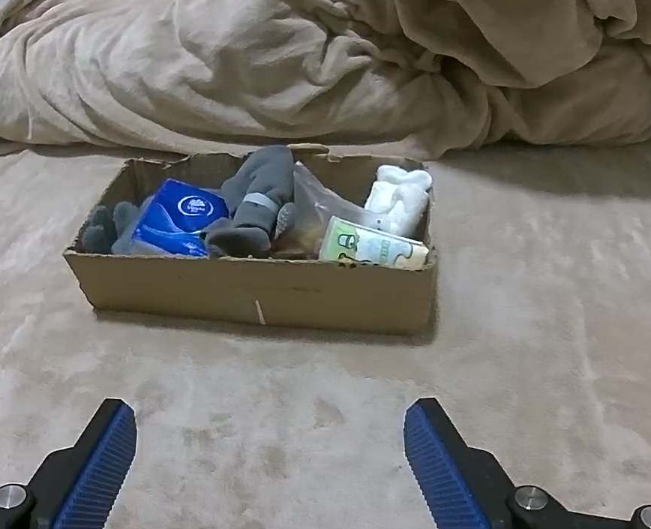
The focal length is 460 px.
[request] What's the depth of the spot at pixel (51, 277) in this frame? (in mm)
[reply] 372 mm
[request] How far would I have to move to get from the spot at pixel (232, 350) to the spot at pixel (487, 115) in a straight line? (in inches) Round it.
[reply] 14 in
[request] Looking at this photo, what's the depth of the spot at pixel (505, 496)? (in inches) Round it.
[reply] 3 in
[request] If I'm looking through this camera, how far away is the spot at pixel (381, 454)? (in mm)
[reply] 248 mm
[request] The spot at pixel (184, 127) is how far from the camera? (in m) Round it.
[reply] 0.50 m
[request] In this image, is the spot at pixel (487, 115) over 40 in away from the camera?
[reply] no
